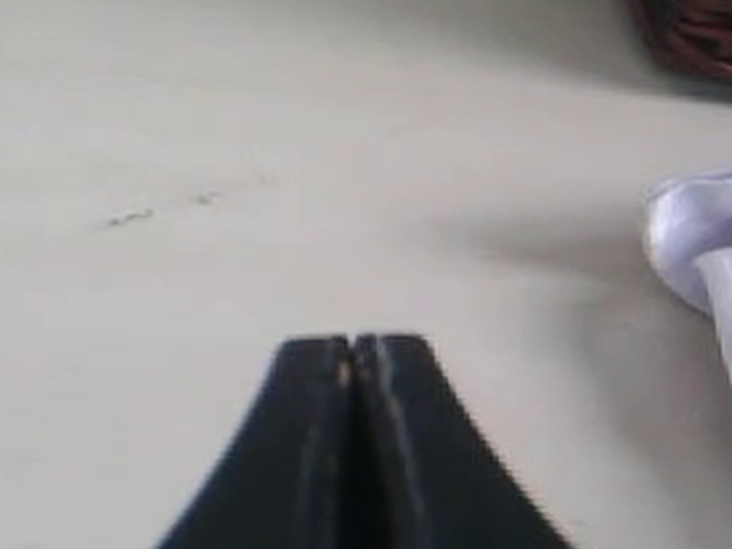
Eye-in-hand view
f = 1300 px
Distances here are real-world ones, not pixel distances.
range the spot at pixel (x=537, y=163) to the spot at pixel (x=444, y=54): 0.066 m.
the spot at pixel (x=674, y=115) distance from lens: 0.483 m.
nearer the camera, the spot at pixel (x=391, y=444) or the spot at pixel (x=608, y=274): The spot at pixel (x=391, y=444).
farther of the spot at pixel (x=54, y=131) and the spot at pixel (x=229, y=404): The spot at pixel (x=54, y=131).
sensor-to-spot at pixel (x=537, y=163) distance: 0.443 m.
